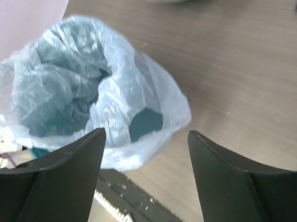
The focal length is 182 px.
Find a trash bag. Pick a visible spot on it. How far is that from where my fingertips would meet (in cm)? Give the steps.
Where the fingertips would meet: pixel (145, 132), depth ≈ 14.9 cm
Trash bag: pixel (93, 97), depth ≈ 43.8 cm
Forward = object depth - fingertip depth = 43.8 - 14.9 = 28.9 cm
Right of the fingertips ≈ -13.3 cm
Down from the fingertips ≈ -5.1 cm
Distance = √(forward² + right² + down²) = √(28.9² + (-13.3)² + (-5.1)²) = 32.2 cm
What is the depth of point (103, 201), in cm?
56.6
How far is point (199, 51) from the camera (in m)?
0.465
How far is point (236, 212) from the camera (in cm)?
7.2
